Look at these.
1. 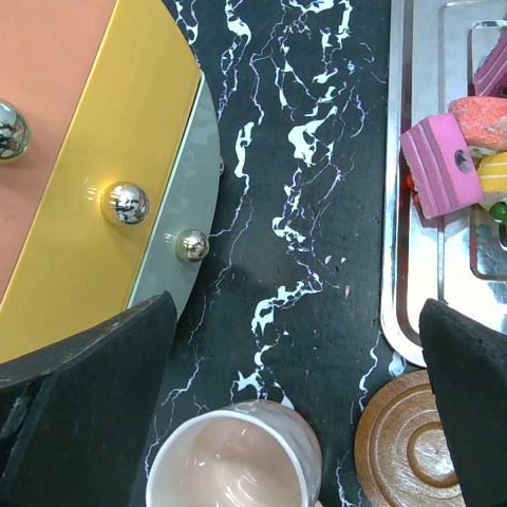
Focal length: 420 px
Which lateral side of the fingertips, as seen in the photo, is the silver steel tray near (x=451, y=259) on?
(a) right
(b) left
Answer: a
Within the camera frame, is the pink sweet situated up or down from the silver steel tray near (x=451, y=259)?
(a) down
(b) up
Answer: b
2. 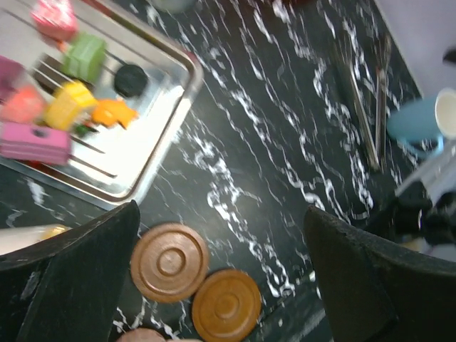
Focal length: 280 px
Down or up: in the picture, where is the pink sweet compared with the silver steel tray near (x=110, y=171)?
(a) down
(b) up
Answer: b
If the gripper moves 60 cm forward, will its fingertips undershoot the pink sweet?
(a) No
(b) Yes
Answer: a
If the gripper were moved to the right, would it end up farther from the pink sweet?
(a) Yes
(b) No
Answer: a
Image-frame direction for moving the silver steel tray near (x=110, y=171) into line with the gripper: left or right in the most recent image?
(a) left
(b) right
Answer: b
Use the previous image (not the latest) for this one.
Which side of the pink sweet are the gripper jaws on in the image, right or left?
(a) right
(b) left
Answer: b
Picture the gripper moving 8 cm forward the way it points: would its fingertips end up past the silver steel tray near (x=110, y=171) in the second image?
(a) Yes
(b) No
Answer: b
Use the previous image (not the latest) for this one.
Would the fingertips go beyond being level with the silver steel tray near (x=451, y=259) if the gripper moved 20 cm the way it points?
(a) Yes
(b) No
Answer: a
